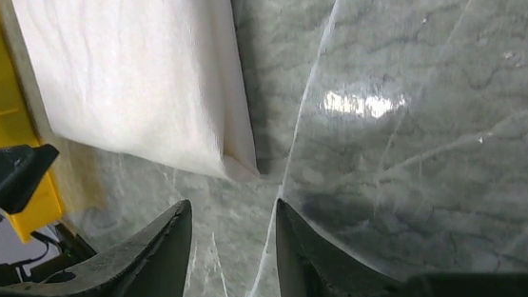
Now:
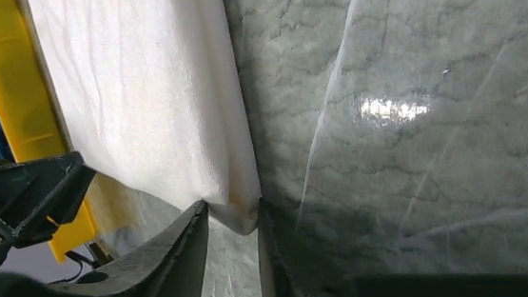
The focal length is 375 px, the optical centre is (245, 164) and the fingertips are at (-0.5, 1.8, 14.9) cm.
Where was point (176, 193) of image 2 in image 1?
[170, 147]
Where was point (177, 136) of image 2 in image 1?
[177, 89]
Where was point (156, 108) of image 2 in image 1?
[156, 62]
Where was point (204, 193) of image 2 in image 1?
[200, 143]
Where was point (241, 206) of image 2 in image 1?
[235, 158]
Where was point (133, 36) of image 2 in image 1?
out of view
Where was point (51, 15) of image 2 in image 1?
out of view
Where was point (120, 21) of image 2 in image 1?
out of view
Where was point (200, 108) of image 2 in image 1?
[201, 62]
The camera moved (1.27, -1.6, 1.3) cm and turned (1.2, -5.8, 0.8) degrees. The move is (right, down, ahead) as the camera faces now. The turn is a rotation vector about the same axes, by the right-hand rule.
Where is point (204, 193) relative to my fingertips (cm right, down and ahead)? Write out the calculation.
Same point in image 1: (200, 143)
Lens distortion: small
With the camera's turn undone = (200, 143) rotated by (-1.2, 5.8, -0.8) degrees = (238, 151)
Disparity in y = 151 - 193 = -42 px
Pixels from centre = 151 - 164 = -13 px
Depth = (focal length * move down - pixels from centre * move ahead) / disparity = (375 * (-1.6) - (-13) * 1.3) / (-42) = (-600 - (-16.9)) / (-42) = -583.1 / (-42) = 13.9 cm
Right of the camera = (x - centre x) * depth / focal length = (204 - 245) * 13.9 / 375 = -1.5 cm
Down from the camera = (y - centre y) * depth / focal length = (193 - 164) * 13.9 / 375 = 1.1 cm
Offset = (right, down, depth) - fingertips = (-1.5, 1.1, 13.9) - (-0.5, 1.8, 14.9) = (-1.0, -0.7, -1.0) cm
Between the fingers? maybe
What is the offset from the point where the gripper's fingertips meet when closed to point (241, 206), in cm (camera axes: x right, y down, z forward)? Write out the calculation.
Same point in image 1: (235, 158)
Lens distortion: small
With the camera's turn undone = (235, 158) rotated by (-1.2, 5.8, -0.8) degrees = (273, 166)
Disparity in y = 166 - 206 = -40 px
Pixels from centre = 166 - 164 = 2 px
Depth = (focal length * move down - pixels from centre * move ahead) / disparity = (375 * (-1.6) - 2 * 1.3) / (-40) = (-600 - 2.6) / (-40) = -602.6 / (-40) = 15.1 cm
Right of the camera = (x - centre x) * depth / focal length = (241 - 245) * 15.1 / 375 = -0.2 cm
Down from the camera = (y - centre y) * depth / focal length = (206 - 164) * 15.1 / 375 = 1.7 cm
Offset = (right, down, depth) - fingertips = (-0.2, 1.7, 15.1) - (-0.5, 1.8, 14.9) = (0.3, -0.1, 0.2) cm
Between the fingers? yes
